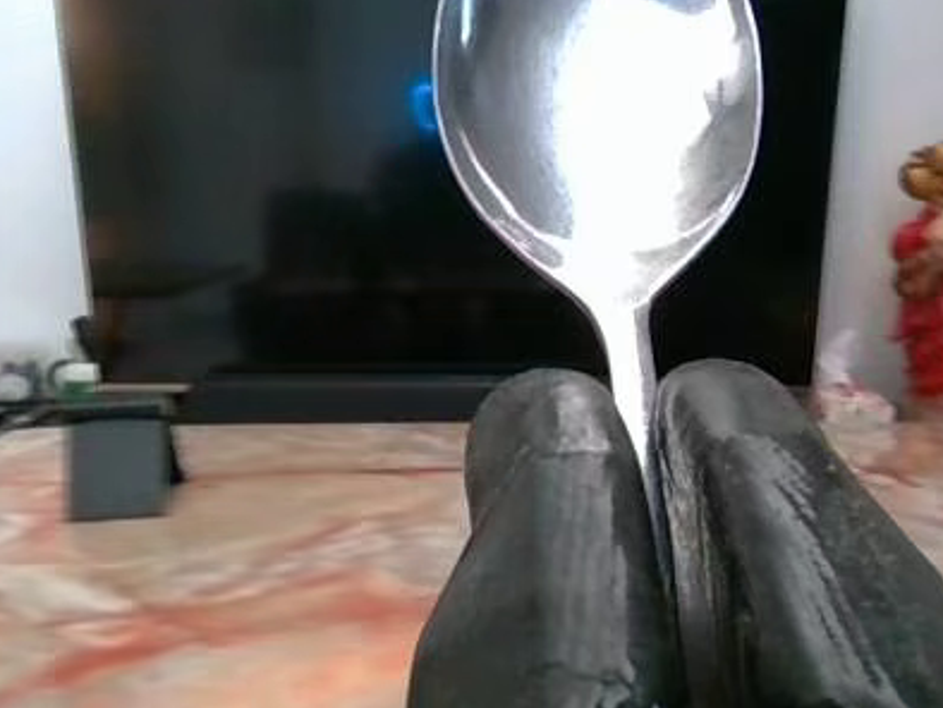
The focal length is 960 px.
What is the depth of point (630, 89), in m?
0.115
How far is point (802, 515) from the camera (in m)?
0.068
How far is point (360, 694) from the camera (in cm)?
43.4
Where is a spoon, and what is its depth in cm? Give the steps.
Pixel: (599, 70)
Edge pixels: (455, 173), (750, 173)
Size in the image = 750 − 455 = 295 px
Real size ≈ 3.6 cm
Distance from the camera = focal length × real size / size in the image = 960 × 3.6 / 295 = 11.7 cm
